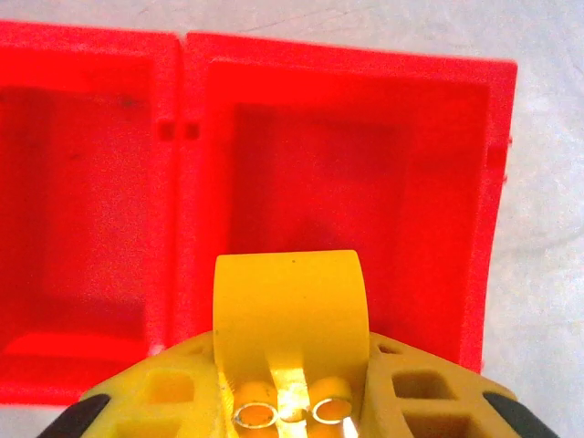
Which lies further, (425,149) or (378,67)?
(425,149)

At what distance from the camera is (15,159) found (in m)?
0.20

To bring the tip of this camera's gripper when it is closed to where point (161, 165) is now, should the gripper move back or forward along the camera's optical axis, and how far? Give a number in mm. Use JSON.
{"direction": "forward", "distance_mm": 37}

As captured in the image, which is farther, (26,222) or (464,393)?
(26,222)

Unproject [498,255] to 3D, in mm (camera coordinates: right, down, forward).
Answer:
(126, 21, 212)

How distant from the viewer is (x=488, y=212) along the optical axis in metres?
0.13

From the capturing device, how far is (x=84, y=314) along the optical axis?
21.3cm

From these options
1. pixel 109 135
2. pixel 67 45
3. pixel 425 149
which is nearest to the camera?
pixel 67 45

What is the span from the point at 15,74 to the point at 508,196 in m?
0.26

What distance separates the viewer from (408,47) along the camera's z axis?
0.656ft

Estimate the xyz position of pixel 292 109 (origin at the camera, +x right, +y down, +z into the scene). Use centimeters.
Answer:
(0.2, -5.7, 18.3)

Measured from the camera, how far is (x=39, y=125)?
0.20 metres

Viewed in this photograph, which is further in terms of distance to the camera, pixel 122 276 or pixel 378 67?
pixel 122 276

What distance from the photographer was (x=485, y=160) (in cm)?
13.0

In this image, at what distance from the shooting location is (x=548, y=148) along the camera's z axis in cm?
20.6

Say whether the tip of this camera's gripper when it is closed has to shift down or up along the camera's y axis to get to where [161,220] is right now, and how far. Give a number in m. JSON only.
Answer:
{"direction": "up", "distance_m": 0.035}

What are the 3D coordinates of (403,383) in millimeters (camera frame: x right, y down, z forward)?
(22, 32, 69)

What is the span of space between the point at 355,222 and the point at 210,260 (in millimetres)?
92

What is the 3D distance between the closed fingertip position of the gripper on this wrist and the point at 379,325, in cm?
13.2

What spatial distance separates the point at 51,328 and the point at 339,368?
21.1cm

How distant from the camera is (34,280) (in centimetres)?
21.0

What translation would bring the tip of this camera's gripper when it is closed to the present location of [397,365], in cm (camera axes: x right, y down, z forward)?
(2.1, -0.6, -2.1)

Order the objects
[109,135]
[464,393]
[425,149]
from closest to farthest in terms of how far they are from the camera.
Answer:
[464,393] < [425,149] < [109,135]

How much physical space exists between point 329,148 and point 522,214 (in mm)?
121

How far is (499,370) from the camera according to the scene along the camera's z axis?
0.22 metres

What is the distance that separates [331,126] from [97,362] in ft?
0.60

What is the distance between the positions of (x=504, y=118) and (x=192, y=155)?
0.372ft
